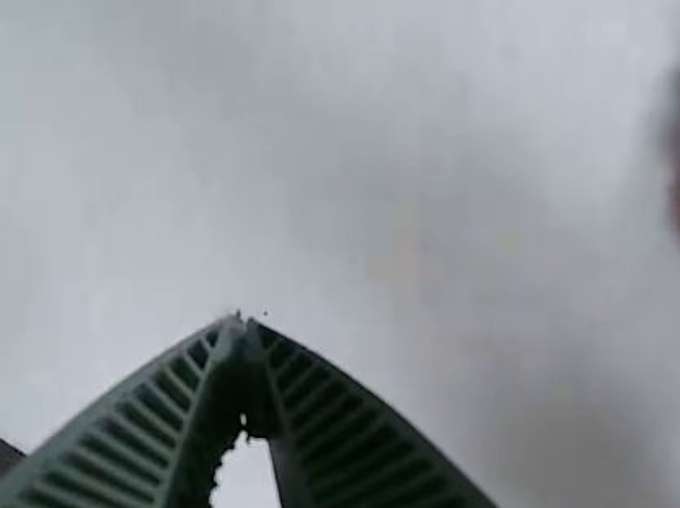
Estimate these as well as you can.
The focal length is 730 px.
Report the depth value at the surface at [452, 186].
That's 218 mm.
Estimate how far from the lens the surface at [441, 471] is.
About 95 mm.
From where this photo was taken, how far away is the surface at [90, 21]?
Roughly 214 mm from the viewpoint.
